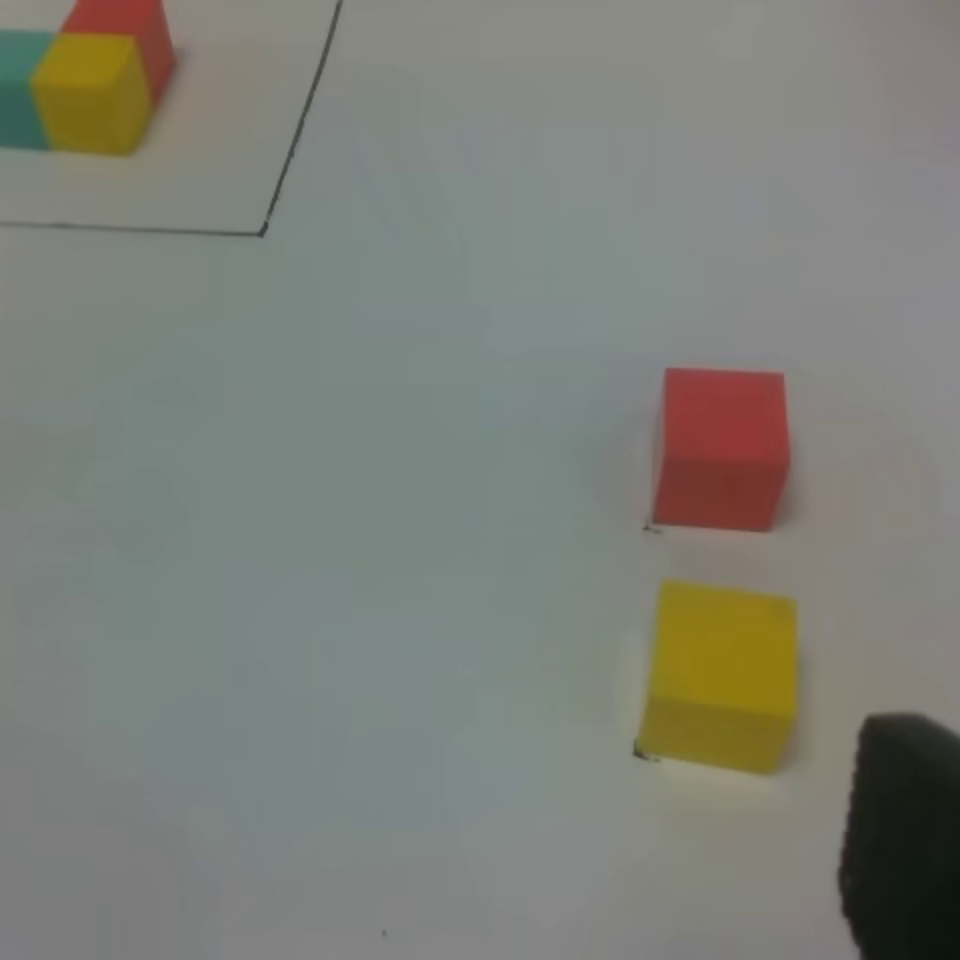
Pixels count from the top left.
<question>Gripper fingertips — closer to the yellow cube at 725,661 or the red block at 721,461?</question>
<answer>yellow cube</answer>
